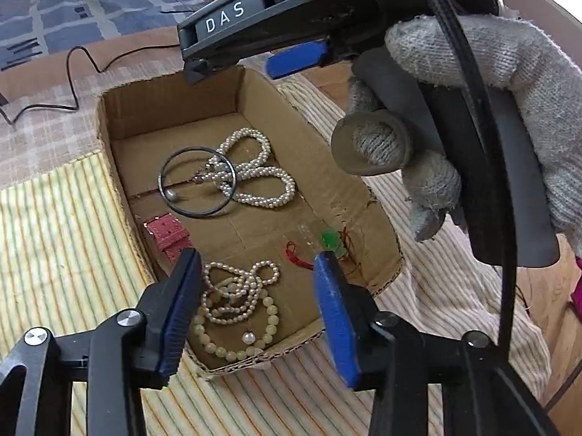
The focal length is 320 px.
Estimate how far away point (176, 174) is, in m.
0.292
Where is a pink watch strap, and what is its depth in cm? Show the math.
Position in the image: (166, 236)
Edge pixels: (155, 245), (182, 225)
Size in the image = √((182 - 155)² + (245 - 225)²) = 34 px
Actual size ≈ 2.1 cm
Depth = focal length × actual size / size in the image = 320 × 2.1 / 34 = 19.8 cm
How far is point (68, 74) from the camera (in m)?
0.374
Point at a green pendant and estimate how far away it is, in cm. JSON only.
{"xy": [326, 238], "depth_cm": 26.9}
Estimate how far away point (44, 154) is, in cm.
28.4
